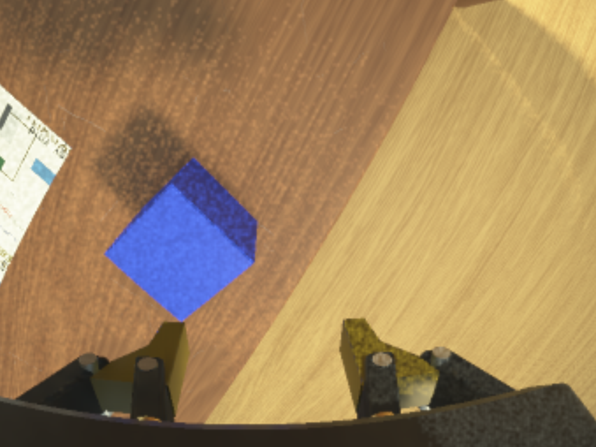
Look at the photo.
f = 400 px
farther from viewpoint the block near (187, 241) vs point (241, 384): point (241, 384)
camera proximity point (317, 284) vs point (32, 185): point (32, 185)
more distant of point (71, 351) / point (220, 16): point (71, 351)
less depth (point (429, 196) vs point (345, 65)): point (345, 65)
